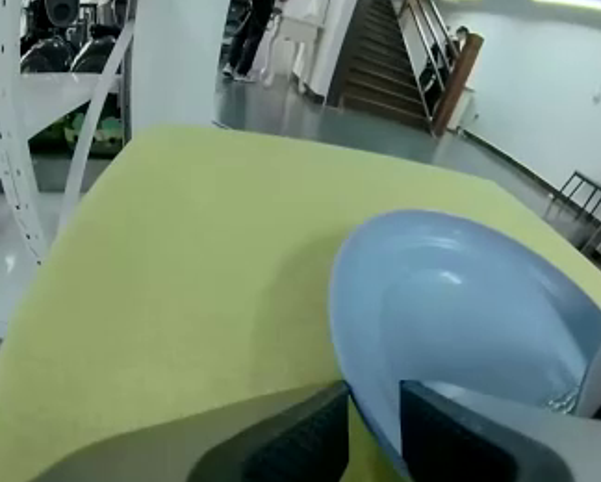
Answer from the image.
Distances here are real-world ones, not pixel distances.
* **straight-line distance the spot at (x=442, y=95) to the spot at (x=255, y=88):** 211 centimeters
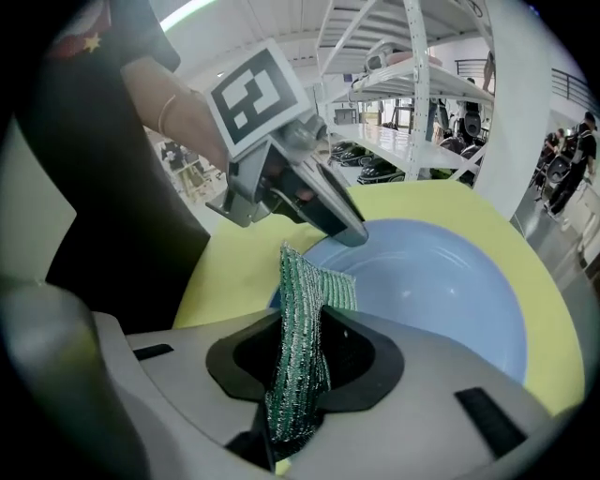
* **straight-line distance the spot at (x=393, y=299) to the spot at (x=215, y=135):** 23 centimeters
